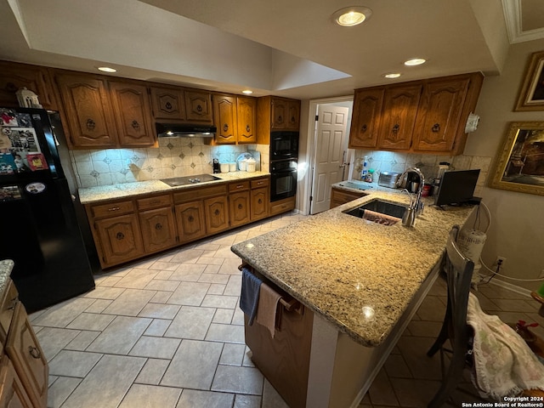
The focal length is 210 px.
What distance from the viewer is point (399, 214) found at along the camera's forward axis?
2209 millimetres

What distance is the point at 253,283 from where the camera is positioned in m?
1.14

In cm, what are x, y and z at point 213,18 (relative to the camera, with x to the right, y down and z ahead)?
(-28, -89, 102)

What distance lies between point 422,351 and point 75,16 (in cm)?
366

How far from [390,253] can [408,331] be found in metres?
1.05

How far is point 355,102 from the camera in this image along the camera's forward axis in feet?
8.95

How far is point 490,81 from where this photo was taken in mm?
2047

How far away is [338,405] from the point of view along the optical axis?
1044 millimetres

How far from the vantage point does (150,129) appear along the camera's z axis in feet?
8.27

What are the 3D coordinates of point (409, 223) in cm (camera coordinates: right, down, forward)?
(101, 14, 156)

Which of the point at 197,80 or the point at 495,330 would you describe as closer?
the point at 495,330

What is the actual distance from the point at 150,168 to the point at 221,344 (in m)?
2.40

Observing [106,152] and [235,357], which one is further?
[106,152]

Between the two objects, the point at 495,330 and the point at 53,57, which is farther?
the point at 53,57

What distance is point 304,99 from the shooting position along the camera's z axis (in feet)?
11.9

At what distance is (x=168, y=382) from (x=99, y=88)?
267 cm

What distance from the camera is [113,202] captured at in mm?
2238

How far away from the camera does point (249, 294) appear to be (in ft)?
3.91

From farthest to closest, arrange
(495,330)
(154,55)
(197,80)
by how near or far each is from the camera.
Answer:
(197,80) > (154,55) > (495,330)

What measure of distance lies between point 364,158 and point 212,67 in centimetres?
230

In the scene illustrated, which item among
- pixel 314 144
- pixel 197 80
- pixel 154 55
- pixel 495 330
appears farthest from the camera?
pixel 314 144

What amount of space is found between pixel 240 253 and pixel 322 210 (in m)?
3.33

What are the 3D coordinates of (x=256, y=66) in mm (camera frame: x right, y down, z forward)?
(-200, -1745, 2688)
